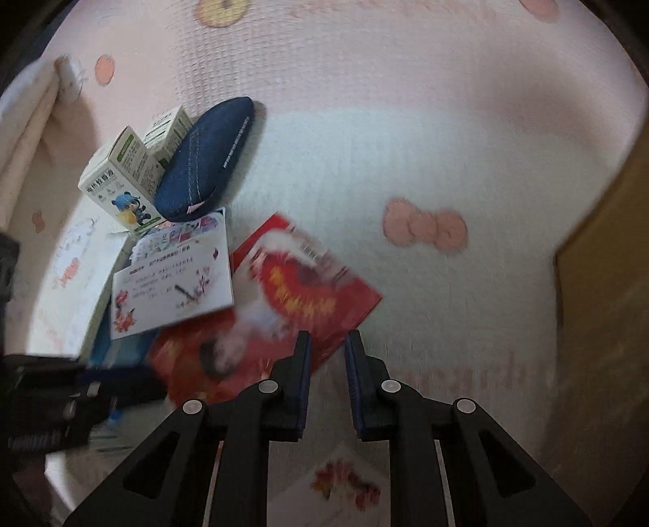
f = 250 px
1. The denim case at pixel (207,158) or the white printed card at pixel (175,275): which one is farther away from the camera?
denim case
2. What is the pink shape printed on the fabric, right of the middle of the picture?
A bow
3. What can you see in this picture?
Two black gripper jaws are in front of a light, pink-printed fabric holding small printed boxes, a dark blue denim case, a white floral card and a shiny red printed item.
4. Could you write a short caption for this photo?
A black gripper reaches toward a small pile of cards, cartons and a pouch on a pale patterned fabric.
